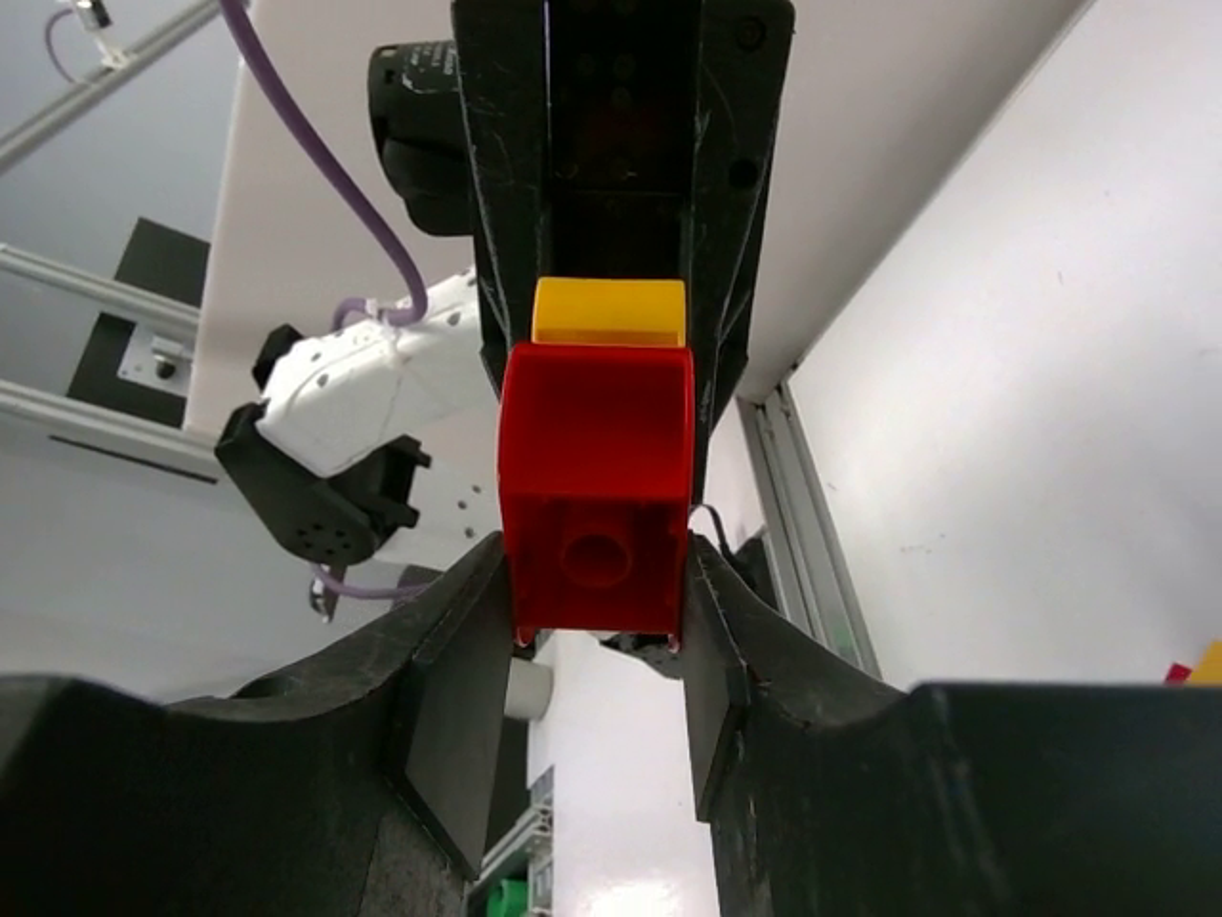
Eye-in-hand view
Query: Tell me if the red lego at (596, 447) is wider than 0.5 inches.
[A] No
[B] Yes
Result: B
Query: What is the real-world size of the red lego at (596, 447) at its longest?
[A] 0.7 inches
[B] 2.1 inches
[C] 3.5 inches
[D] 1.2 inches
Result: B
